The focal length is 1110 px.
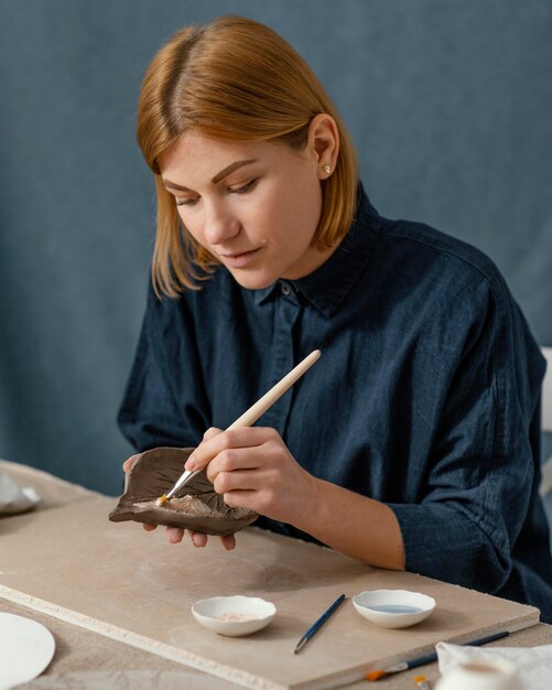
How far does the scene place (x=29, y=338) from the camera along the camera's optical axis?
3084 millimetres

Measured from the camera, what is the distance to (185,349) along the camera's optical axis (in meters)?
1.80

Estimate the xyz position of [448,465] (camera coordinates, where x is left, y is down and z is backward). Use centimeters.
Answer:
(-23, 16, -150)

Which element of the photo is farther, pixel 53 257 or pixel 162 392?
pixel 53 257

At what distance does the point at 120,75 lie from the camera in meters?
2.85

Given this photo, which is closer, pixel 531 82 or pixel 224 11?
pixel 531 82

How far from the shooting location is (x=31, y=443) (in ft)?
10.2

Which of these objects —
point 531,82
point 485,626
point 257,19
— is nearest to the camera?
point 485,626

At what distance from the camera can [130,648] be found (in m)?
1.08

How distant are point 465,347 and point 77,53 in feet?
5.77

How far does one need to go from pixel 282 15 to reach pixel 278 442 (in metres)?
1.57

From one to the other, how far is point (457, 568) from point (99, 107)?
187 cm

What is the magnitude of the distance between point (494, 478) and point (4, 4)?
2.14m

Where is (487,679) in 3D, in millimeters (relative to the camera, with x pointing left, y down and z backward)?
(-154, 244, -807)

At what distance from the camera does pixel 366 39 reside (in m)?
2.42

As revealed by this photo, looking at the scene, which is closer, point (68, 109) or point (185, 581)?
point (185, 581)

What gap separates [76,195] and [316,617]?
2034 mm

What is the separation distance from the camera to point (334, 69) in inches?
97.6

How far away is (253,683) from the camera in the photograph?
99cm

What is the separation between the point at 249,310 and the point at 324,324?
0.17m

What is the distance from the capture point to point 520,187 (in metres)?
2.24

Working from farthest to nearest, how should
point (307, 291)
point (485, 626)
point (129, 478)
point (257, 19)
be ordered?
point (257, 19) → point (307, 291) → point (129, 478) → point (485, 626)

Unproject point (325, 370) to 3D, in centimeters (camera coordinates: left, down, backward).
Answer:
(-7, 4, -162)
